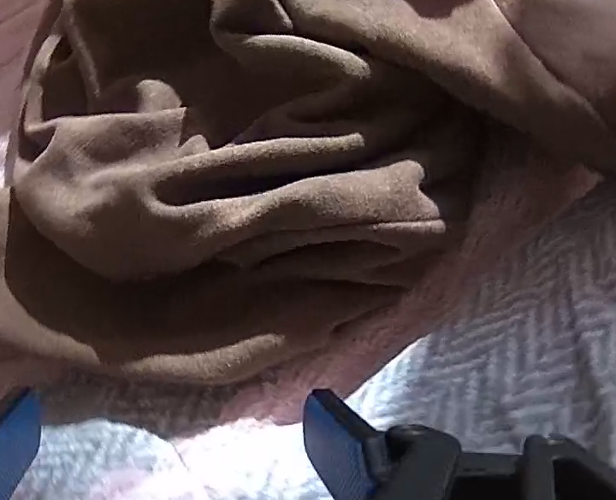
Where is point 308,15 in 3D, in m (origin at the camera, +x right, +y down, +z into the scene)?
(0.003, -0.087, 0.228)

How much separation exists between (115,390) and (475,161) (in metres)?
0.155

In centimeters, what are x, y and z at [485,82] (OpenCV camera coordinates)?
(6.3, -5.7, 21.0)

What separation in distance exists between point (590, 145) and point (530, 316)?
2.71 inches

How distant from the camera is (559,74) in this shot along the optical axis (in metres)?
0.208

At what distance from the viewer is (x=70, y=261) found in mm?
228

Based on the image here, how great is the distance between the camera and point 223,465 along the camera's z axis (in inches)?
7.19

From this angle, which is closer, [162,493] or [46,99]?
[162,493]

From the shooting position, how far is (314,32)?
9.03 inches

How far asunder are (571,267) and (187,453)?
0.437ft

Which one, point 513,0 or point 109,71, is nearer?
point 513,0

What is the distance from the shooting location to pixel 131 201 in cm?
21.1

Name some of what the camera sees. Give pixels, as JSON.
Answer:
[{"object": "crumpled brown long-sleeved garment", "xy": [270, 112]}]

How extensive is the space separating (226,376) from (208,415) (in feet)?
0.045

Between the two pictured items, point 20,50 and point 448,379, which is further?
point 20,50

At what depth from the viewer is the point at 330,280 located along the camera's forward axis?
217 millimetres

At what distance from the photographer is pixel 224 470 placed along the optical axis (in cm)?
18.1

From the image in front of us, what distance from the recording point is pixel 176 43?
0.871 feet
